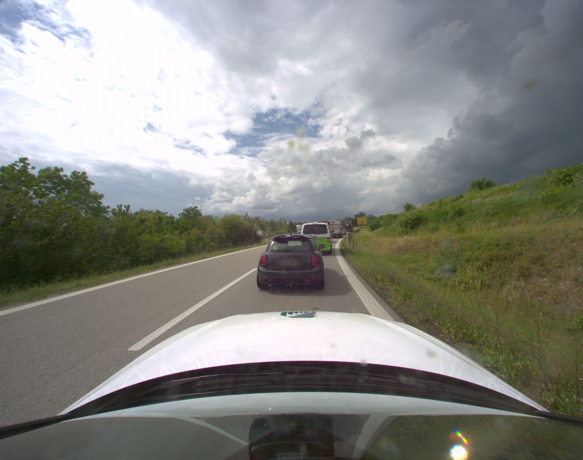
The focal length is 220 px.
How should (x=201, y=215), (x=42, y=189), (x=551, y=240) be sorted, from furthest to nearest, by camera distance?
(x=201, y=215) > (x=42, y=189) > (x=551, y=240)

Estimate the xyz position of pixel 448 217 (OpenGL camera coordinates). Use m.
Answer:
(13.76, 0.97, -19.65)

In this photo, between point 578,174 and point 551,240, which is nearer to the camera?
point 551,240

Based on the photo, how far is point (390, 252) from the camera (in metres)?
13.6

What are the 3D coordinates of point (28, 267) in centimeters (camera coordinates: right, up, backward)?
(-1078, -154, -881)

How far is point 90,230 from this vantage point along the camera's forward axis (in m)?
12.1

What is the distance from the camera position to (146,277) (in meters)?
7.47

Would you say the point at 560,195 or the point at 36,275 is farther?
the point at 560,195

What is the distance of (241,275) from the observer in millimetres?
7385

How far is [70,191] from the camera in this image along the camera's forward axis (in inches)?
638

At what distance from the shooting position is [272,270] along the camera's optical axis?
5.33 meters

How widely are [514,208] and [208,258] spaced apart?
19.4m

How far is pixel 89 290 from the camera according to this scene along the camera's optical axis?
5814 millimetres

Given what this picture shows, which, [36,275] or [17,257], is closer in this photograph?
[17,257]

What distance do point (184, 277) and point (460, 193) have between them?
35.4 m

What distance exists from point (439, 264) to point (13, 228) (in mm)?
16978

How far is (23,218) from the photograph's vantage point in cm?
1005

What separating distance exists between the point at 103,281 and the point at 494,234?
13.6 meters

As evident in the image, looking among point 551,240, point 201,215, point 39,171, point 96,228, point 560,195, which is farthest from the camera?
point 201,215

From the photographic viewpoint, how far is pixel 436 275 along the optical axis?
24.3 ft

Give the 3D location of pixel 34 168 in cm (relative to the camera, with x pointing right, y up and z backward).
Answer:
(-1798, 408, -1502)

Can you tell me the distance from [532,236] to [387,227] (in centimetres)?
3060

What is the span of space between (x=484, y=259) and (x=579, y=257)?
208cm
